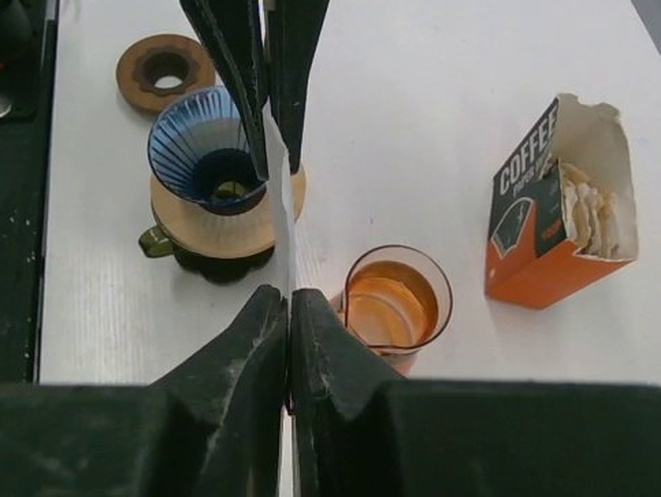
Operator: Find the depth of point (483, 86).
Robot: Its depth is about 605 mm.
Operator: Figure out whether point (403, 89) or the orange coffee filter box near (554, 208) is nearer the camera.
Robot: The orange coffee filter box near (554, 208) is closer to the camera.
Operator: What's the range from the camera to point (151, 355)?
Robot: Depth: 444 mm.
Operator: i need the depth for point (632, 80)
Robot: The depth is 637 mm.
